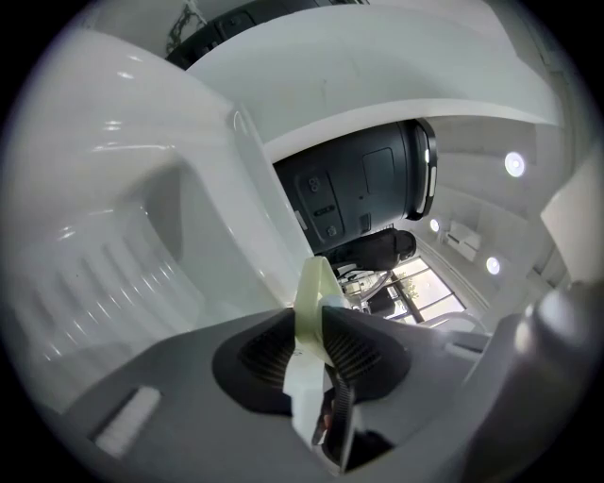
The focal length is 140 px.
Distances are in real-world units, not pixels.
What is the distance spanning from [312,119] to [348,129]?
0.672 ft

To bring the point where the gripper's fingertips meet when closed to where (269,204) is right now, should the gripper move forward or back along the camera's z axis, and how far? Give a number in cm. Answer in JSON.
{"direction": "forward", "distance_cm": 6.9}

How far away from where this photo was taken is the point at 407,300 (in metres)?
4.26

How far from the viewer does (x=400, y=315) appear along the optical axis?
4093mm

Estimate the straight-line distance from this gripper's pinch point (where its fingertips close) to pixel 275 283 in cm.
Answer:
5.0

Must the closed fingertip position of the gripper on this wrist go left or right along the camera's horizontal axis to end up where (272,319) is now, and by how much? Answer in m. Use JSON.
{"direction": "left", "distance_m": 0.027}

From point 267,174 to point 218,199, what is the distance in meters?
0.09

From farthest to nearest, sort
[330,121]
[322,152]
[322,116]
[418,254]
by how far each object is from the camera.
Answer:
[418,254], [322,152], [330,121], [322,116]

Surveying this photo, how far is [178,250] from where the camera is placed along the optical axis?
3.70 inches

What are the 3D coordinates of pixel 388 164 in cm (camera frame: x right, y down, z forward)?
(30.6, -27.9, 43.7)

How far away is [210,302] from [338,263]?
1.05 meters

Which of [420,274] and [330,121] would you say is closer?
[330,121]

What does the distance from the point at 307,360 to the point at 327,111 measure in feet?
1.27

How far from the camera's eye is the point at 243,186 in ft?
0.47

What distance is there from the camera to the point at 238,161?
14.2 centimetres

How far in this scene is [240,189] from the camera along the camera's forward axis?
0.446ft

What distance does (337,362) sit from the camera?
0.08 meters

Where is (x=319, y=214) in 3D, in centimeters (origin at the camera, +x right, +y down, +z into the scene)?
(6.1, -10.5, 55.3)

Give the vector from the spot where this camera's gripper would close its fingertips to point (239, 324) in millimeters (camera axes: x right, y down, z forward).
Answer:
(-44, -7, -41)

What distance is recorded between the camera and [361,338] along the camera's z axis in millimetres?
60

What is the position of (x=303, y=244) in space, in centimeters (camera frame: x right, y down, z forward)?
(-0.1, 0.6, 21.3)

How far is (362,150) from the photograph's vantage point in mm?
411

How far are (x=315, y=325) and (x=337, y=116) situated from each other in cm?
25.2

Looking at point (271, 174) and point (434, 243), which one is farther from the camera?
point (434, 243)

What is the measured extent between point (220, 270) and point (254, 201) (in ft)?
0.28

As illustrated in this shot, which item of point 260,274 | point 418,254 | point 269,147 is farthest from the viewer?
point 418,254
